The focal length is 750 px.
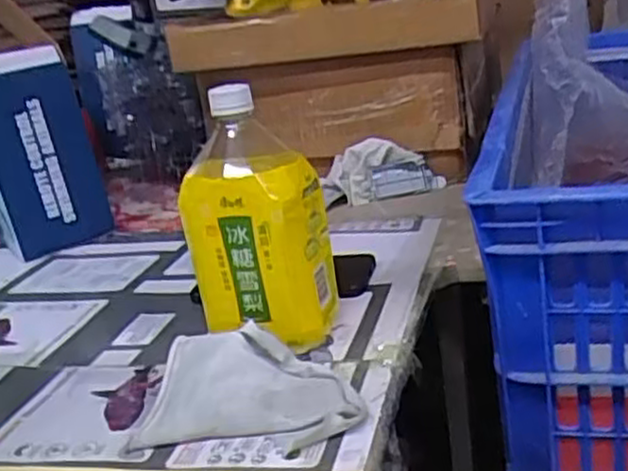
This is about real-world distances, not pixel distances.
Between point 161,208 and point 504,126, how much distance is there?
1.595 feet

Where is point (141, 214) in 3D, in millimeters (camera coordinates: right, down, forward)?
(-227, -27, 1014)

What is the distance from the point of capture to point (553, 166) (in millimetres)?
1004

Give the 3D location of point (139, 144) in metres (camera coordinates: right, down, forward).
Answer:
(-0.255, -0.133, 1.130)

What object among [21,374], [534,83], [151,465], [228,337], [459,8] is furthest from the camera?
[534,83]

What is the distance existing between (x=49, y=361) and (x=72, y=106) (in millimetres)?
375

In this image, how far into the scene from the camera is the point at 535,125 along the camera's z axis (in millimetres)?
1002

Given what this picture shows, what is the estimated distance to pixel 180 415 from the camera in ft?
1.620

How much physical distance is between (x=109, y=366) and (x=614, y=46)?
0.987 metres

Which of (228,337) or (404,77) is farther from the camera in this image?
(404,77)

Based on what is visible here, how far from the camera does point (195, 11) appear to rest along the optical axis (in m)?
1.156

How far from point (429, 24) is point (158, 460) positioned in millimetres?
570

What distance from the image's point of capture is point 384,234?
2.631 ft

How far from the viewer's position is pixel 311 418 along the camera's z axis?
0.481 m

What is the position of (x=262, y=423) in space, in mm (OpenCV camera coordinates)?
(-33, 122, 486)

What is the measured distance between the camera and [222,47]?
903mm

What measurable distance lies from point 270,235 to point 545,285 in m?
0.223

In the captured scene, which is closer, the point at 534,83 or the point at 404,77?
the point at 404,77

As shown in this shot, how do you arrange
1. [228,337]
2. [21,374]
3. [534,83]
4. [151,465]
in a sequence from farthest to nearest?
[534,83]
[21,374]
[228,337]
[151,465]

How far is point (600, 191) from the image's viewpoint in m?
0.533

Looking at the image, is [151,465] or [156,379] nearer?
[151,465]

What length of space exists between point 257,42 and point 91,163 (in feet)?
0.801

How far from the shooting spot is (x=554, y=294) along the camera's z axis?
58.4cm
